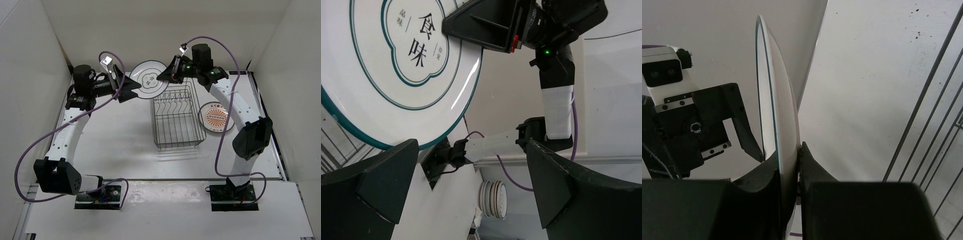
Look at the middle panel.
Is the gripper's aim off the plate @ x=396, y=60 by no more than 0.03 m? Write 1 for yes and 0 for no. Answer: 0
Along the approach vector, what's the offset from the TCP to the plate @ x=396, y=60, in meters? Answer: I'd say 0.039 m.
